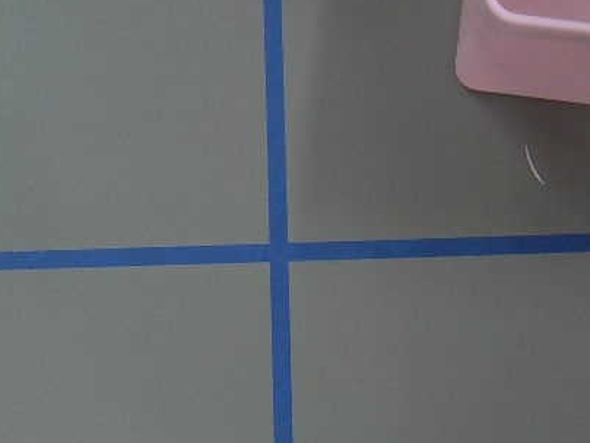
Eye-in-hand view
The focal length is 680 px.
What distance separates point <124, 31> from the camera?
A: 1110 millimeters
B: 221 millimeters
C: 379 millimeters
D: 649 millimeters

C

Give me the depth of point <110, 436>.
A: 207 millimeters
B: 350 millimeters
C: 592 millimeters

B

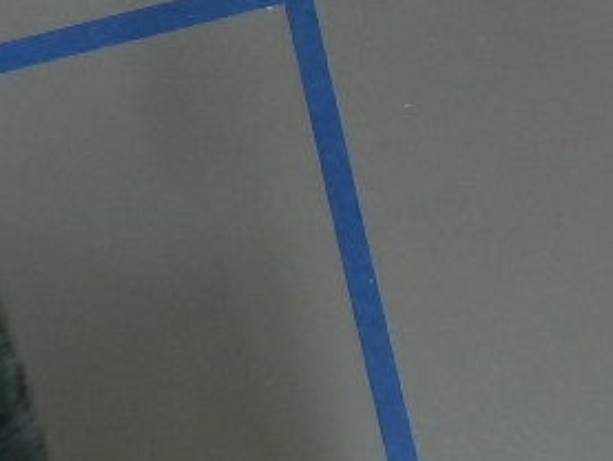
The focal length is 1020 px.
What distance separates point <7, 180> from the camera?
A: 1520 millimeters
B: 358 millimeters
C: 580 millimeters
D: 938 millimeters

B

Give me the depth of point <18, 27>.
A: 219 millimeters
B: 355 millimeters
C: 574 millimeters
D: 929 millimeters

B

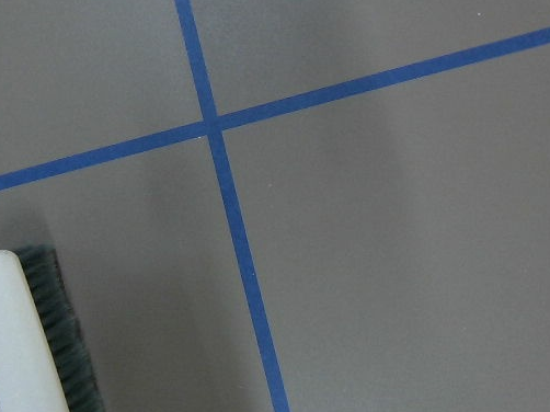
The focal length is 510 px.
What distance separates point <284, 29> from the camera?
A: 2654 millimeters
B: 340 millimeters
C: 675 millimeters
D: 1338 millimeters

B

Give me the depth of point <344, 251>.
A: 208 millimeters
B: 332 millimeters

B

